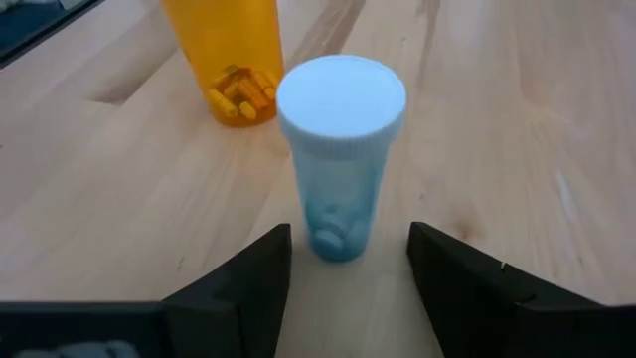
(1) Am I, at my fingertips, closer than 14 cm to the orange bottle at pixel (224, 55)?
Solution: Yes.
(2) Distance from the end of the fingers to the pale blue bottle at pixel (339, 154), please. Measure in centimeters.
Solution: 5.4 cm.
